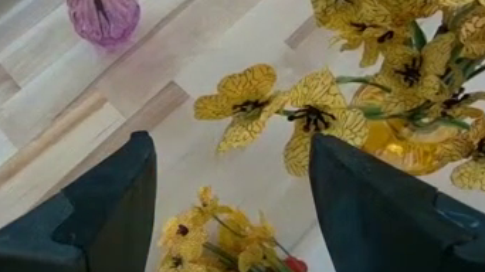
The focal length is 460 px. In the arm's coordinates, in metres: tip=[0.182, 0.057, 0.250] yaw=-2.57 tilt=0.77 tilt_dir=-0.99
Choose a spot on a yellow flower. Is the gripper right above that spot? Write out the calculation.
Yellow flower: pixel (243, 101)
Going straight down, the gripper lands at: (211, 236)
Error right in the image ≈ 0.005 m
Error up in the image ≈ 0.023 m
Image right, in the arm's axes = (cos(yaw), sin(yaw)) = (cos(-2.57), sin(-2.57)) = (-0.841, -0.541)
Image up, in the arm's axes = (-sin(yaw), cos(yaw)) = (0.541, -0.841)
Move = error right × image right + error up × image up = 0.005 × (-0.841, -0.541) + 0.023 × (0.541, -0.841) = (0.008, -0.022) m
Target = tip + move = (0.182, 0.057) + (0.008, -0.022) = (0.190, 0.035) m
Length of the move = √(0.008² + (-0.022)²) = 0.023 m
Lined up (within 0.02 m)? 0.023 ≥ 0.02, so no
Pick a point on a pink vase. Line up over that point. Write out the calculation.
Pink vase: pixel (105, 12)
Going straight down, the gripper lands at: (211, 236)
Error right in the image ≈ -0.083 m
Error up in the image ≈ 0.166 m
Image right, in the arm's axes = (cos(yaw), sin(yaw)) = (cos(-2.57), sin(-2.57)) = (-0.841, -0.541)
Image up, in the arm's axes = (-sin(yaw), cos(yaw)) = (0.541, -0.841)
Move = error right × image right + error up × image up = -0.083 × (-0.841, -0.541) + 0.166 × (0.541, -0.841) = (0.160, -0.095) m
Target = tip + move = (0.182, 0.057) + (0.160, -0.095) = (0.342, -0.038) m
Length of the move = √(0.160² + (-0.095)²) = 0.186 m
Lined up before the move (within 0.02 m)? 0.186 ≥ 0.02, so no
